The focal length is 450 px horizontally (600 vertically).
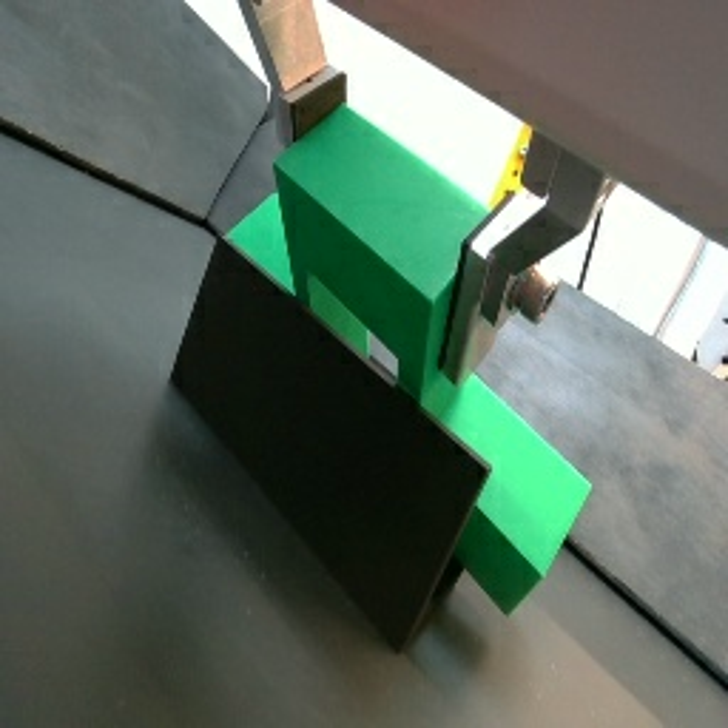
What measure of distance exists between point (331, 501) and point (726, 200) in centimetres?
11.2

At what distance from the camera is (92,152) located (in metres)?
0.385

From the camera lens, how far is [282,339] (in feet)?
0.510

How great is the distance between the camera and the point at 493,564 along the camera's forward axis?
203 millimetres

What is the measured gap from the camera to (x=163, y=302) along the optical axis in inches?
9.73

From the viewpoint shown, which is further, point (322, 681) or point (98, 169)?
point (98, 169)

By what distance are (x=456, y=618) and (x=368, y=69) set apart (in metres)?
0.632

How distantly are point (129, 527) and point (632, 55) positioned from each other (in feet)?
0.416

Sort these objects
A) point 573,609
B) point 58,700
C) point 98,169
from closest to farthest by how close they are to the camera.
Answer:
1. point 58,700
2. point 573,609
3. point 98,169

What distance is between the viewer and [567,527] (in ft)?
0.620

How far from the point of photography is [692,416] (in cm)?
36.7

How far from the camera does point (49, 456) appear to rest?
0.112 meters

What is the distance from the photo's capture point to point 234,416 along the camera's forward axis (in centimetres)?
16.4

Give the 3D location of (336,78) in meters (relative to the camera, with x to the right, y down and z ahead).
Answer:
(-0.008, -0.092, 0.189)

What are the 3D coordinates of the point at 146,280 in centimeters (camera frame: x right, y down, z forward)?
(-12.3, -3.8, 26.1)

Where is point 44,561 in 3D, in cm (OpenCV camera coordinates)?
(-6.3, 3.0, 8.9)

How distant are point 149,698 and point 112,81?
45.3 cm

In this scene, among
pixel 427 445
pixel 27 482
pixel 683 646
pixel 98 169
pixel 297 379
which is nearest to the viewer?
pixel 27 482

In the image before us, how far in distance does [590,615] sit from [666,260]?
40.4cm

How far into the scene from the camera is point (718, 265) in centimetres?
45.5

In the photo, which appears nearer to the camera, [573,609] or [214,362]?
[214,362]

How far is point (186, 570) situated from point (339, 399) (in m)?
0.058

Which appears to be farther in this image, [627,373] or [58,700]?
[627,373]
